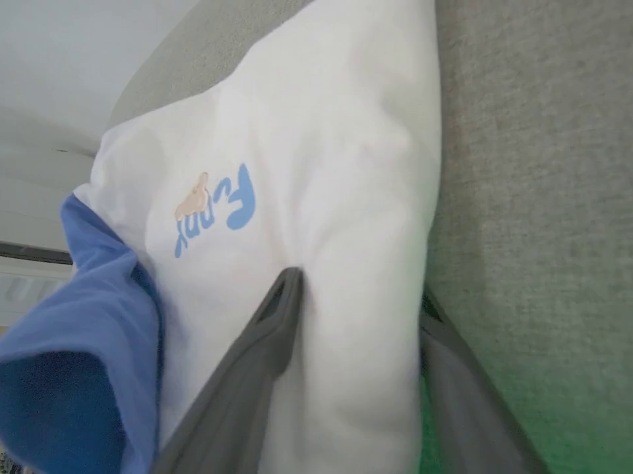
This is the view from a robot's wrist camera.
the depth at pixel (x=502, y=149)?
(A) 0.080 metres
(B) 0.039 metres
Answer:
(A) 0.080 metres
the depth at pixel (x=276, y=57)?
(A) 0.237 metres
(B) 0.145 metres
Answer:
(B) 0.145 metres
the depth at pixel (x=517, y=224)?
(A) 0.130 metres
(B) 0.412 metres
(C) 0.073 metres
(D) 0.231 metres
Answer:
(C) 0.073 metres
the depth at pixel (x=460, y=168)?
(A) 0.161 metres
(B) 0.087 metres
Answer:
(B) 0.087 metres
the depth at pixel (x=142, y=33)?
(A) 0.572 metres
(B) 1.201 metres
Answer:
(A) 0.572 metres
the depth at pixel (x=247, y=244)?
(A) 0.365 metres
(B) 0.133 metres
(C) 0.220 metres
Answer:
(B) 0.133 metres
